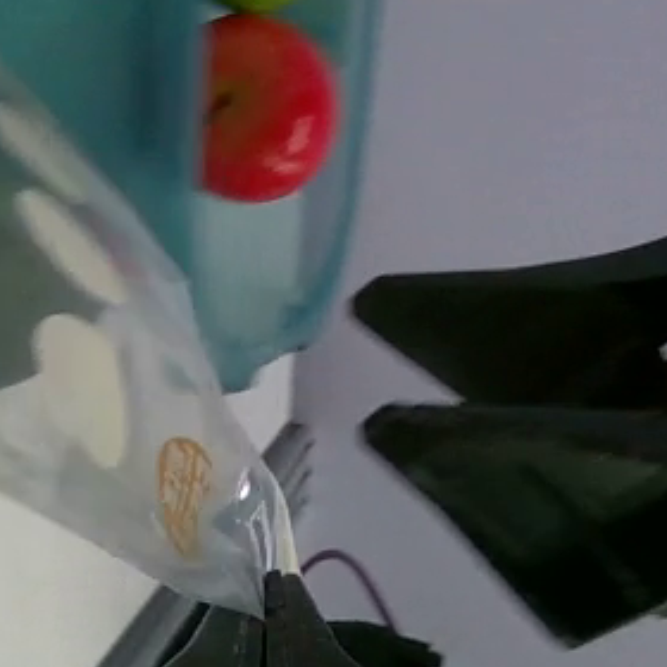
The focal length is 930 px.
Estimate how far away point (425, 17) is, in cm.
69.3
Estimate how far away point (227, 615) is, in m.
0.119
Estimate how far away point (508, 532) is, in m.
0.225
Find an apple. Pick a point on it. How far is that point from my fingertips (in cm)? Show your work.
Where the fingertips would meet: pixel (270, 591), depth: about 14.9 cm
Apple: pixel (270, 91), depth: about 38.3 cm
Ahead = object depth - fingertip depth = 38.3 - 14.9 = 23.4 cm
Right of the fingertips: about -0.3 cm
Down from the fingertips: about -17.6 cm
Straight-line distance = sqrt(ahead^2 + right^2 + down^2) = sqrt(23.4^2 + (-0.3)^2 + (-17.6)^2) = 29.3 cm
